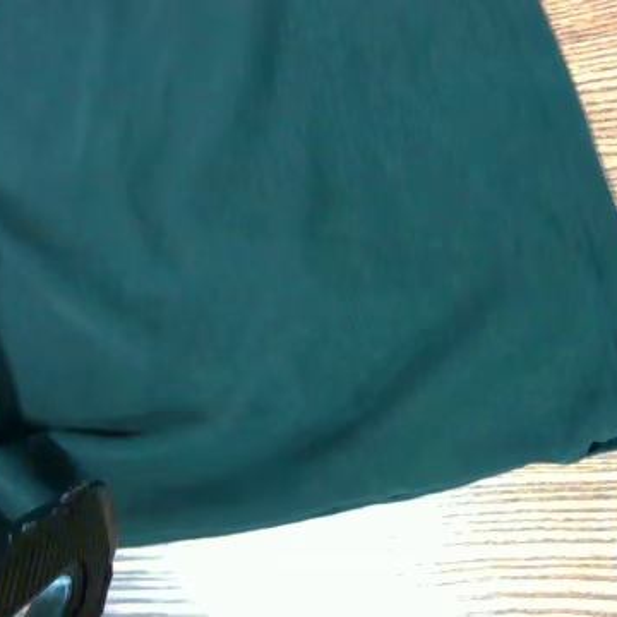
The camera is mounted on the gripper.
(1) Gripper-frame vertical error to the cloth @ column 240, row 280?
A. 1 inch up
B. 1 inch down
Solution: B
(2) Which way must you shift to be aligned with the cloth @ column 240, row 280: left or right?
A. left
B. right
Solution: A
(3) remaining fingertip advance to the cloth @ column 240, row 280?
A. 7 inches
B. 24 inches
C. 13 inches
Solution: A
